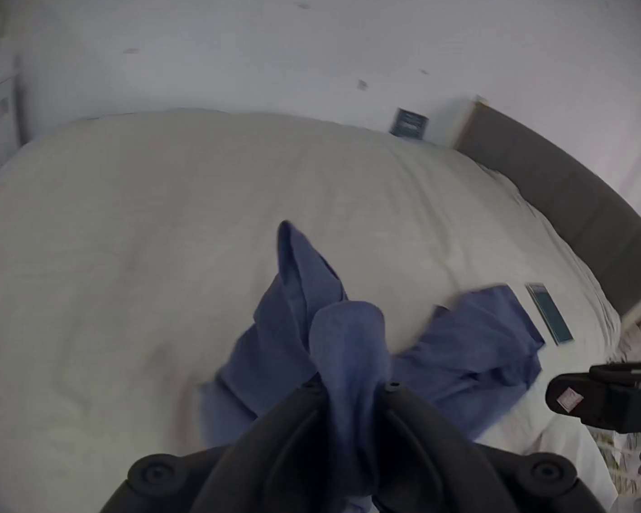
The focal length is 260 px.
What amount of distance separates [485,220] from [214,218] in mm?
653

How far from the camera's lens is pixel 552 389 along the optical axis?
0.475 ft

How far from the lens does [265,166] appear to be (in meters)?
0.535

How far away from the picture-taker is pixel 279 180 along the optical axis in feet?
1.635

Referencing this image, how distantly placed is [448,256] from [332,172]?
1.045 ft

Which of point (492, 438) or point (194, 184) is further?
point (194, 184)

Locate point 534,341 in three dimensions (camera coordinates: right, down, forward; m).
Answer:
(0.301, 0.120, 0.265)

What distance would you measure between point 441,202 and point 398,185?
0.398 ft

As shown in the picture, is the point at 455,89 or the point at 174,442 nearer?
the point at 174,442

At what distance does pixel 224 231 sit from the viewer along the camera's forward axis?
1.201 ft

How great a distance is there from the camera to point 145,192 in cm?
39.5

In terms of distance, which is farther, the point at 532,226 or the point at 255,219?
the point at 532,226

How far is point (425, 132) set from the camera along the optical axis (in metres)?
1.176

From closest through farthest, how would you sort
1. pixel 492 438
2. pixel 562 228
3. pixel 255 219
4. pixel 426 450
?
pixel 426 450 → pixel 492 438 → pixel 255 219 → pixel 562 228

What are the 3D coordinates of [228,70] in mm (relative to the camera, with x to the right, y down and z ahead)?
(-377, -716, 801)

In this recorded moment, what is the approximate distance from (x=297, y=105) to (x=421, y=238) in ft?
2.766

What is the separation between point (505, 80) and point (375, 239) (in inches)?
56.27

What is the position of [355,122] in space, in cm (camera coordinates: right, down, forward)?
(14.5, -62.1, 107.9)

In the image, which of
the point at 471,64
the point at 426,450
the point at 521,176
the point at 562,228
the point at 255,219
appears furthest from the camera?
the point at 471,64

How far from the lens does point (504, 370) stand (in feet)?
0.831

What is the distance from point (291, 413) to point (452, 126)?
1510 millimetres

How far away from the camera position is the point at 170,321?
0.252 metres

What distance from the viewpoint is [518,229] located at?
617mm
